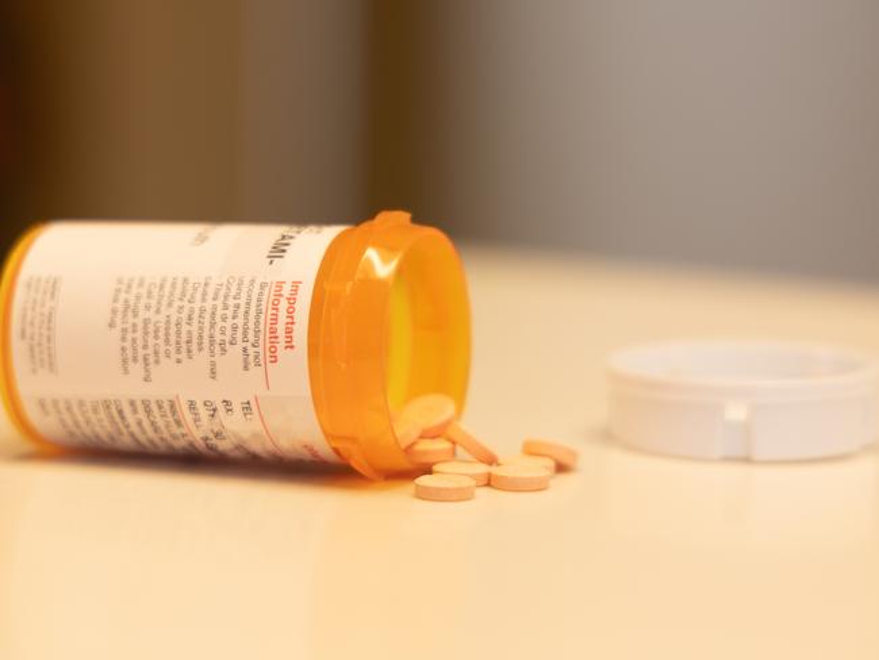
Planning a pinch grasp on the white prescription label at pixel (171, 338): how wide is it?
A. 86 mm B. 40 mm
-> B.
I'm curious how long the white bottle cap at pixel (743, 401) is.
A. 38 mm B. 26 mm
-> A.
